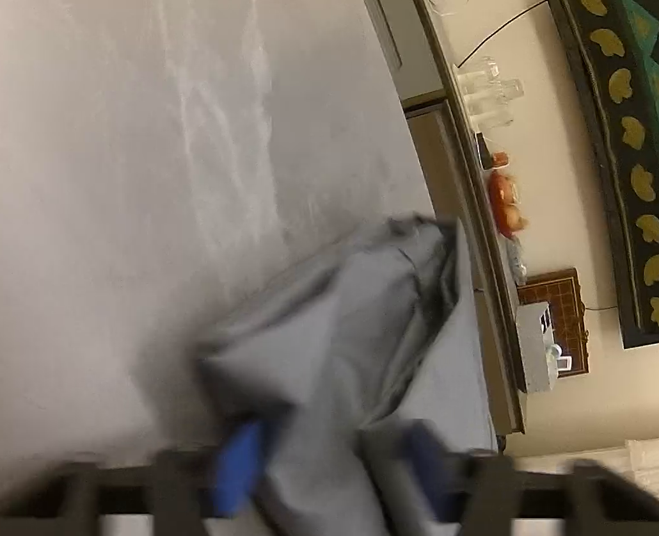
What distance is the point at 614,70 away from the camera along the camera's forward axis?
4.218 feet

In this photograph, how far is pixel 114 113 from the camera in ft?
0.49

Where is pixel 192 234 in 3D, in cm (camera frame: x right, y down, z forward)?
(-5.2, -1.4, 17.9)

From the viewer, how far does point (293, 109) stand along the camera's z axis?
28.1 centimetres

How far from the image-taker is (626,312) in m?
1.53

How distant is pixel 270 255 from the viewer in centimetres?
22.6

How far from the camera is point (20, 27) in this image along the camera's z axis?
0.12 m

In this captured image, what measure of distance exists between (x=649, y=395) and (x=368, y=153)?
1953 mm

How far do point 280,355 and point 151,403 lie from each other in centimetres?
4.5

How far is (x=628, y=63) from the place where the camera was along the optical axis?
1259 millimetres

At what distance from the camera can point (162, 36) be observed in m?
0.18

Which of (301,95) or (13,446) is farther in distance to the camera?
(301,95)

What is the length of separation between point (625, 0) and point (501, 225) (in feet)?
3.05

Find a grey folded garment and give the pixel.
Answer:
[331,322]

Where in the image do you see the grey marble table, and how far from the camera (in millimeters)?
(11, 143), 111 millimeters

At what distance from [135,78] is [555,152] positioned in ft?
5.47

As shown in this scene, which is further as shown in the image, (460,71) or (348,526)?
(460,71)

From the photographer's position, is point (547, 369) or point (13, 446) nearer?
point (13, 446)

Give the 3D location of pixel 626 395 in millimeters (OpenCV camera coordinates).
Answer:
(1269, 510, 1713)
